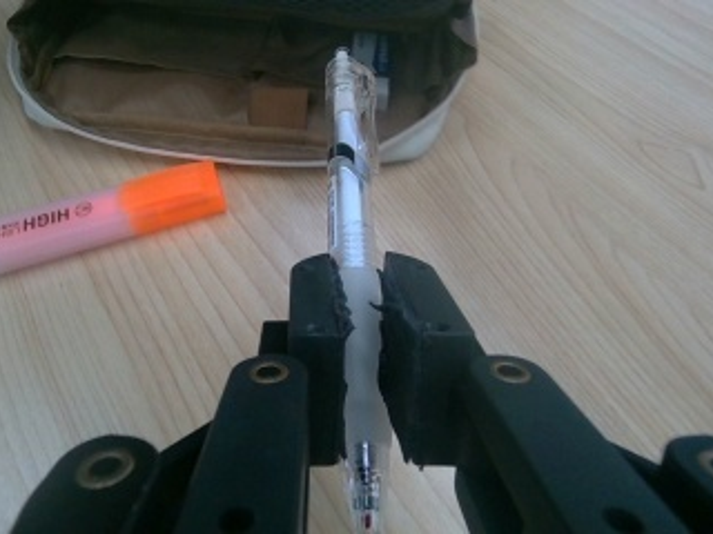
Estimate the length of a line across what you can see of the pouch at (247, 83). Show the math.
Actual size ~ 20.4 cm
Edge pixels: (14, 83), (460, 83)
Apparent size = 460 - 14 = 446 px
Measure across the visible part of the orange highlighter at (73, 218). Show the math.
Actual size ~ 2.1 cm
Edge pixels: (68, 200), (82, 249)
Apparent size = sqrt((82 - 68)**2 + (249 - 200)**2) = 51 px
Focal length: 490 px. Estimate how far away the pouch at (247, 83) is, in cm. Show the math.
Distance from the camera = focal length * actual size / apparent size = 490 * 20.4 / 446 = 22.4 cm
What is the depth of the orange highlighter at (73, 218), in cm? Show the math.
Distance from the camera = focal length * actual size / apparent size = 490 * 2.1 / 51 = 20.2 cm
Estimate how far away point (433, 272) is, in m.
0.10
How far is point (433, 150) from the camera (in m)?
0.22
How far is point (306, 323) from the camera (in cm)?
7.9
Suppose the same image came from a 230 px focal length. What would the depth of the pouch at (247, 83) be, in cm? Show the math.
Distance from the camera = focal length * actual size / apparent size = 230 * 20.4 / 446 = 10.5 cm
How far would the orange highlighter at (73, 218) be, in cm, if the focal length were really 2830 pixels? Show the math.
Distance from the camera = focal length * actual size / apparent size = 2830 * 2.1 / 51 = 116.5 cm
